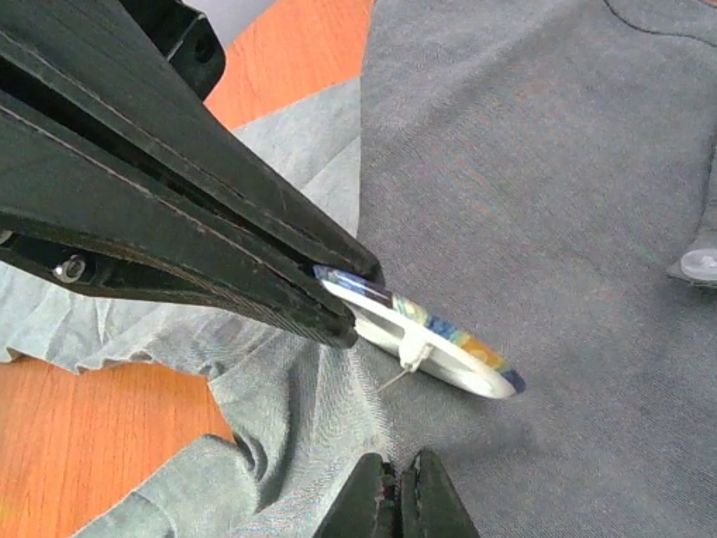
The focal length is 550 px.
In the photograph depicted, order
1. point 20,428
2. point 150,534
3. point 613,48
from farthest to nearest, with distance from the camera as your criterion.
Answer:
point 20,428
point 150,534
point 613,48

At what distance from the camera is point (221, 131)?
0.280 feet

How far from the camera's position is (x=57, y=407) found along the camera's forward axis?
0.343 metres

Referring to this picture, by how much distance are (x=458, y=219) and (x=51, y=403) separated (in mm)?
310

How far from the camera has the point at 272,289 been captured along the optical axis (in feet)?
0.276

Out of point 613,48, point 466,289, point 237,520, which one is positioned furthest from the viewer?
point 237,520

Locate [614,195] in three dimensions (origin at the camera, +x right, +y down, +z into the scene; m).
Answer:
(0.077, -0.022, 0.160)

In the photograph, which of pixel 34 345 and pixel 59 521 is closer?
pixel 59 521

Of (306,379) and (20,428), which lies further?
(20,428)

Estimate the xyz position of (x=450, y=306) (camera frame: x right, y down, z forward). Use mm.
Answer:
(24, 10, 141)

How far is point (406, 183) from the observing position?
154mm

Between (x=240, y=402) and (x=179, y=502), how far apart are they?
0.155 feet

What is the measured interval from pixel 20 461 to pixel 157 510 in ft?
0.556

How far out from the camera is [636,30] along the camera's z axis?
179 mm

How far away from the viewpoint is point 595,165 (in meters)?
0.165

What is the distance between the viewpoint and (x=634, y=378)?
13.4cm

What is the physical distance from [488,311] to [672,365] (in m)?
0.048

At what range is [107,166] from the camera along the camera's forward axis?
3.18 inches

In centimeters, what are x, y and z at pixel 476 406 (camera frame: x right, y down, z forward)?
(2.7, 3.1, 12.3)

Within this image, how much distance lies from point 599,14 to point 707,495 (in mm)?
152

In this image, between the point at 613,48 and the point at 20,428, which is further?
the point at 20,428

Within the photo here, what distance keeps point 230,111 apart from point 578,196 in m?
0.272

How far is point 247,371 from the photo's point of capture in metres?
0.226
